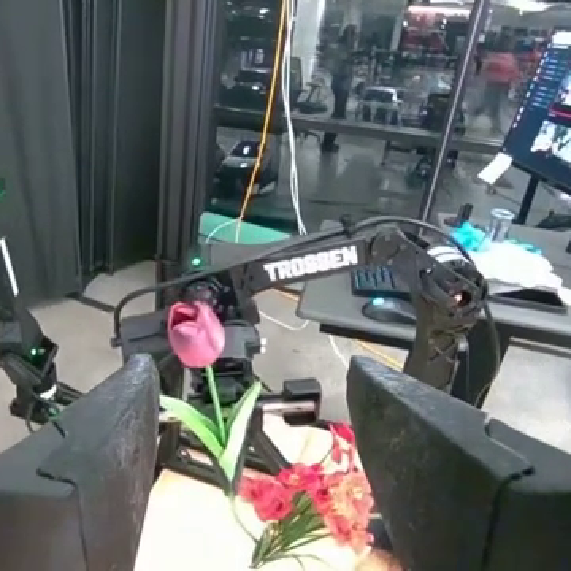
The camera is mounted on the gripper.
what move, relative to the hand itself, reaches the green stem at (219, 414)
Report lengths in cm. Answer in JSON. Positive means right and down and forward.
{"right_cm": -0.6, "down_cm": 20.1, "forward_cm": 27.5}
